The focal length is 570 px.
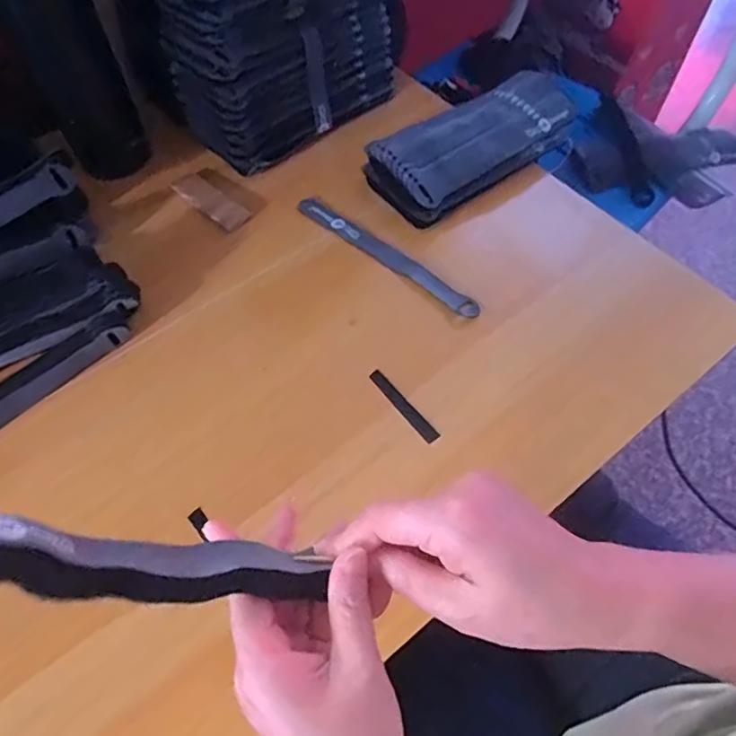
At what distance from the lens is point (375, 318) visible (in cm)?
47.9

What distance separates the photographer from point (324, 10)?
55.0 cm

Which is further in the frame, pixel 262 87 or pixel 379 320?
pixel 262 87

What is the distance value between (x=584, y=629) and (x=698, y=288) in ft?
1.197

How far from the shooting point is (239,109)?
0.532m

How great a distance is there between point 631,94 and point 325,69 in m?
1.022

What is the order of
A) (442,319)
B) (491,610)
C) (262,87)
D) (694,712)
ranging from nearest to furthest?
(491,610), (694,712), (442,319), (262,87)

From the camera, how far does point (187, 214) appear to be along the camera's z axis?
0.553 m

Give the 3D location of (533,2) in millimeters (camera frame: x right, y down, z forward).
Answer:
(365, -806, 1260)

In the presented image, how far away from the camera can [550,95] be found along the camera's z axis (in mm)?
584

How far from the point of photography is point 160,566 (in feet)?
0.735

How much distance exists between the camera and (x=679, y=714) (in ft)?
1.129

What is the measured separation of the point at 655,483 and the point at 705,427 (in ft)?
0.562

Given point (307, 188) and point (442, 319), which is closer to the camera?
point (442, 319)

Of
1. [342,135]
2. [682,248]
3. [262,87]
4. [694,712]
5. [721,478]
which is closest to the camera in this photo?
[694,712]

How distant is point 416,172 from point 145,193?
27.2cm

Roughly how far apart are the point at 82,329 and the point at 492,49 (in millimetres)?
785

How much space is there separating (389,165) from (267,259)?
142mm

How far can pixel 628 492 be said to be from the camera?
95.6cm

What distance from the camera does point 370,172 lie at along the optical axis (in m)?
0.552

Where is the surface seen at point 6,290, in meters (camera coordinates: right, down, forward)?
(-0.281, -0.060, 0.445)

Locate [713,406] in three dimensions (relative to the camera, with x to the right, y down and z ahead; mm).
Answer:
(641, 71, 1062)

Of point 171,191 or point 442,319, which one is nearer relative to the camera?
point 442,319
